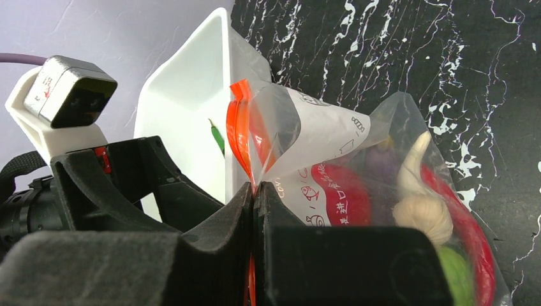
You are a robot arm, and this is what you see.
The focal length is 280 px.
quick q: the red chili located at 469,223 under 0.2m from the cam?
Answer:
Nope
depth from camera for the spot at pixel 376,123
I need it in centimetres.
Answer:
The camera is 38.0cm from the spot at pixel 376,123.
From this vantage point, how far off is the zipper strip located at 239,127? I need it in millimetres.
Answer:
Looks like 136mm.
